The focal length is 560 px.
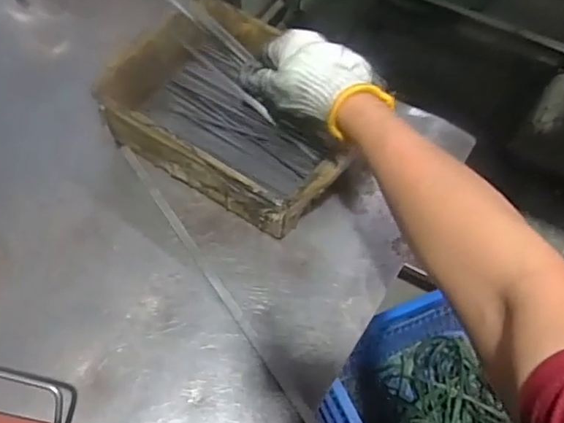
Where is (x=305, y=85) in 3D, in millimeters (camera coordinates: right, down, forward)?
(16, -98, 464)

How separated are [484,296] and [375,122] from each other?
15.0 cm

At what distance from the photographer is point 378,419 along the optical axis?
107.5cm

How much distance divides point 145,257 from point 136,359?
0.334ft

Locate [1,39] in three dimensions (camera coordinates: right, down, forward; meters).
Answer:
(-0.343, -0.207, 0.684)

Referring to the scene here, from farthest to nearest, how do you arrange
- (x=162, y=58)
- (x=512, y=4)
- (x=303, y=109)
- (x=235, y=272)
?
(x=512, y=4)
(x=162, y=58)
(x=235, y=272)
(x=303, y=109)

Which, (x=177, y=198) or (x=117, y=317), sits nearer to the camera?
(x=117, y=317)

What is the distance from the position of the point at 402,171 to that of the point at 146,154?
0.294 meters

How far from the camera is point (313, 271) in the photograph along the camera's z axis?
54.2 centimetres

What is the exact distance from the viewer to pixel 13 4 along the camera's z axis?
2.372ft

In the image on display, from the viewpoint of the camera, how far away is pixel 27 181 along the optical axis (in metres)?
0.576

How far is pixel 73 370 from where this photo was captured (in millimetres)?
476

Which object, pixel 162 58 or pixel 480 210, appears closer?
pixel 480 210

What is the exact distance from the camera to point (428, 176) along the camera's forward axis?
0.391 m

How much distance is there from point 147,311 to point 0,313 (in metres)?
0.137

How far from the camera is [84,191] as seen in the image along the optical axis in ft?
1.879

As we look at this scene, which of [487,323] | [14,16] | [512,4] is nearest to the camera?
[487,323]

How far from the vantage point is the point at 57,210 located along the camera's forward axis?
0.560 m

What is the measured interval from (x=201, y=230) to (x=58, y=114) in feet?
0.759

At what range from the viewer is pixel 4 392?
1.510ft

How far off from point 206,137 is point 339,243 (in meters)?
0.178

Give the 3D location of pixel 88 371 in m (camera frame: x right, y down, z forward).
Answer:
(-0.175, 0.144, 0.478)

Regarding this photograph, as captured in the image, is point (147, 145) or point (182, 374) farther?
point (147, 145)
